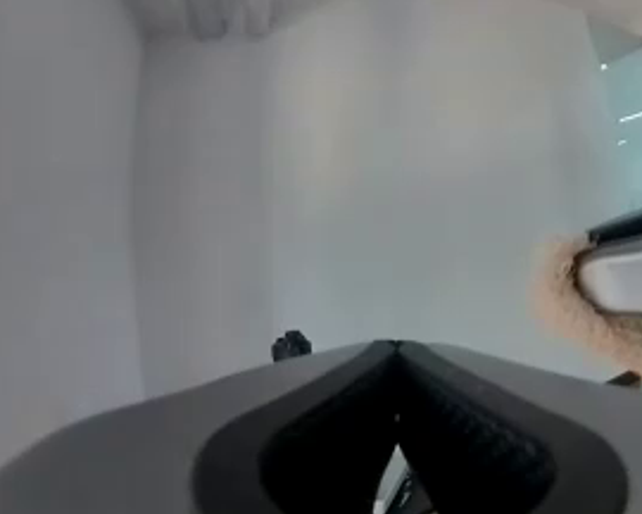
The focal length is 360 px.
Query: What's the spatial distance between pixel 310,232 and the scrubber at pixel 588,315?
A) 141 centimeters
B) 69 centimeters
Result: A)
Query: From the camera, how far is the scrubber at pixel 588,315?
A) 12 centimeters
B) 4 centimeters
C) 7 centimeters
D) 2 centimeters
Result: A)
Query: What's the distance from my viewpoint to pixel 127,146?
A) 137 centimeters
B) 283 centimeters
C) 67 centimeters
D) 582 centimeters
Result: A)
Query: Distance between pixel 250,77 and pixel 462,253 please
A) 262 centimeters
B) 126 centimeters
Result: B)
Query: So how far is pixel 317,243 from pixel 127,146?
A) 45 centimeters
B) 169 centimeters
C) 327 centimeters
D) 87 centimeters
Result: D)
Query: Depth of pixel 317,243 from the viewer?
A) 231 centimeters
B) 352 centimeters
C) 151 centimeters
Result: C)
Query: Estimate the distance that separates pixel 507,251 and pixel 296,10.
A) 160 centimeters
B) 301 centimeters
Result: A)
